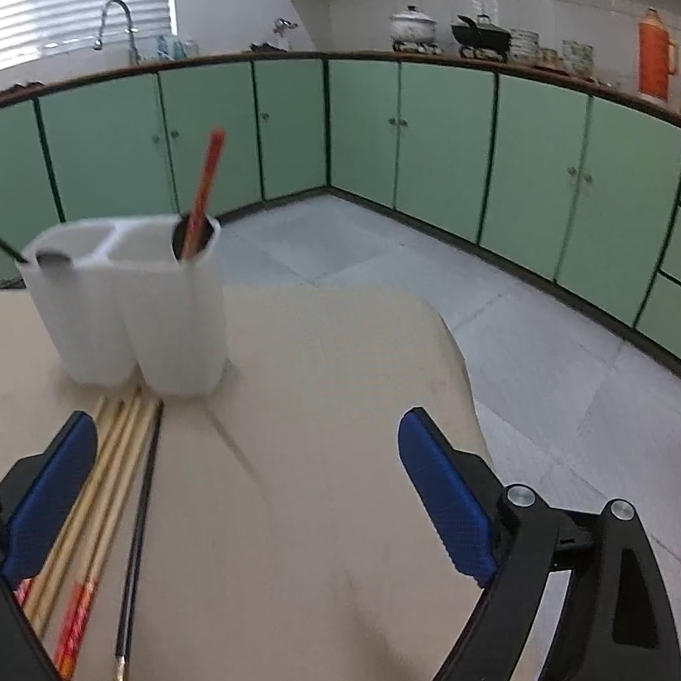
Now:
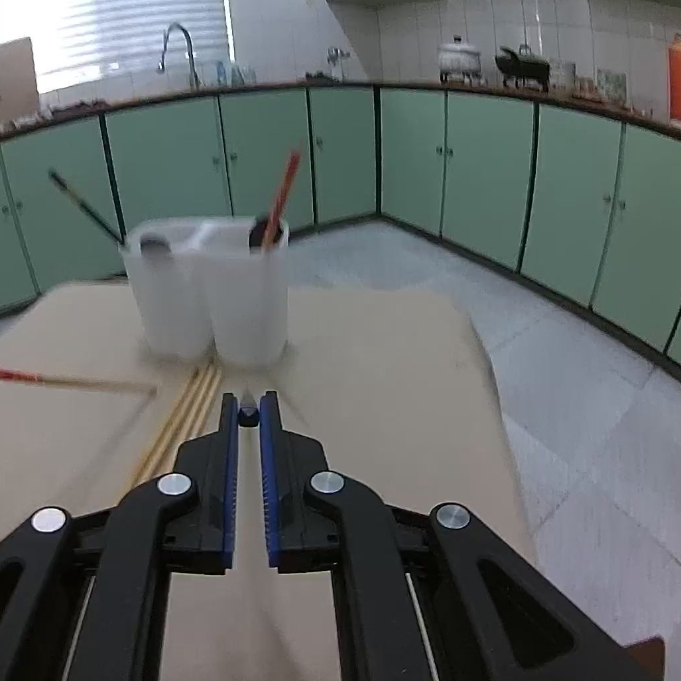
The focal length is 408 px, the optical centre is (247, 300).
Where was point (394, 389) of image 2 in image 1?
[360, 419]
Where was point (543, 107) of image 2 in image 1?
[503, 78]
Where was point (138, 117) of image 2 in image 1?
[74, 98]
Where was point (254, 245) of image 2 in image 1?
[177, 251]
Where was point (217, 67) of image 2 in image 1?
[158, 42]
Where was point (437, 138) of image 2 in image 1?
[390, 109]
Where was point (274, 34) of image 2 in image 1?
[219, 7]
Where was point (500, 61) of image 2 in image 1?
[457, 30]
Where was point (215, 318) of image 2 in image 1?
[135, 342]
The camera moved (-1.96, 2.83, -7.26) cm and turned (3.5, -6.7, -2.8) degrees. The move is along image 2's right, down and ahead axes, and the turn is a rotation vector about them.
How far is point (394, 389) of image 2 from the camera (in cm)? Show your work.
In image 1: (360, 419)
Lens distortion: too large to triangulate
Depth ≈ 32.8 cm
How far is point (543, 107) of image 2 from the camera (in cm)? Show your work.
In image 1: (503, 78)
Lens distortion: too large to triangulate
Depth ≈ 103.4 cm
